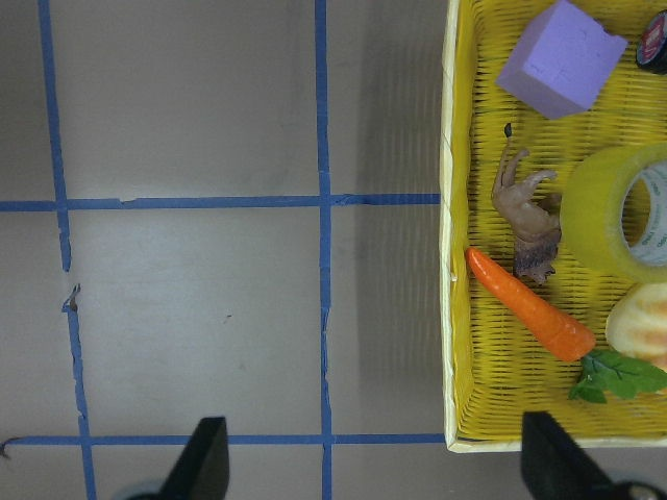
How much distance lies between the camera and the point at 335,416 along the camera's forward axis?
471mm

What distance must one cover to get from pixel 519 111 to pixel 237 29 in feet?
0.826

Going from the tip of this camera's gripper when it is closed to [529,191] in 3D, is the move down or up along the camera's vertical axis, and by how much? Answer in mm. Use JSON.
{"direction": "up", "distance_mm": 107}

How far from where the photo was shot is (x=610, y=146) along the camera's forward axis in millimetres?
421

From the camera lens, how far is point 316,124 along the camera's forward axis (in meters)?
0.425

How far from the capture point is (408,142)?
0.427m

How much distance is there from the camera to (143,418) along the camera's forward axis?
0.475 metres

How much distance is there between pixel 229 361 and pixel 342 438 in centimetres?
13.3

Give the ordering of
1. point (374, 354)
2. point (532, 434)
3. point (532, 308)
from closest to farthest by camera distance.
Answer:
point (532, 434) → point (532, 308) → point (374, 354)

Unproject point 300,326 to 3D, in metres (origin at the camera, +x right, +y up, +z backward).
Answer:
(-0.032, -0.071, -0.457)

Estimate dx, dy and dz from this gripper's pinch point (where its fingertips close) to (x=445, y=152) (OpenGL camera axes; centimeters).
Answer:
(7.1, 13.2, -20.3)

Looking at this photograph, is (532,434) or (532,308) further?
(532,308)

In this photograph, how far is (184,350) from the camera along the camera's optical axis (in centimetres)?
46.3

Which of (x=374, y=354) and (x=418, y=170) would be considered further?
(x=374, y=354)

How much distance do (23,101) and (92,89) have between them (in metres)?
0.064

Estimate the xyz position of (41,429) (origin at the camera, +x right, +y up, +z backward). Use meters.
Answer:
(-0.292, -0.177, -0.479)

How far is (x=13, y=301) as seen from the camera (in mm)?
457

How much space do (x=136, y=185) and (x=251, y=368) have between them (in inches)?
7.88

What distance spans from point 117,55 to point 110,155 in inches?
3.39

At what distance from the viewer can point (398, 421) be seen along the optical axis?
0.471 meters

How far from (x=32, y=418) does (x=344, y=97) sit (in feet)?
1.422

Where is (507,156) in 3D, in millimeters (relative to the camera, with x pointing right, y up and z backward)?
(150, 83, -421)

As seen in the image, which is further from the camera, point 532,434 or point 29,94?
point 29,94

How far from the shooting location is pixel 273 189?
435 mm

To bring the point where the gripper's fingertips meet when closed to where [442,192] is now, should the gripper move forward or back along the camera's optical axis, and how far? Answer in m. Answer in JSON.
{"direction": "forward", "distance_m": 0.208}

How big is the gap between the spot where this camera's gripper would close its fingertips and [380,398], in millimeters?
320

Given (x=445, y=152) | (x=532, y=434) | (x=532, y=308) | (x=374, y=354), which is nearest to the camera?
(x=532, y=434)
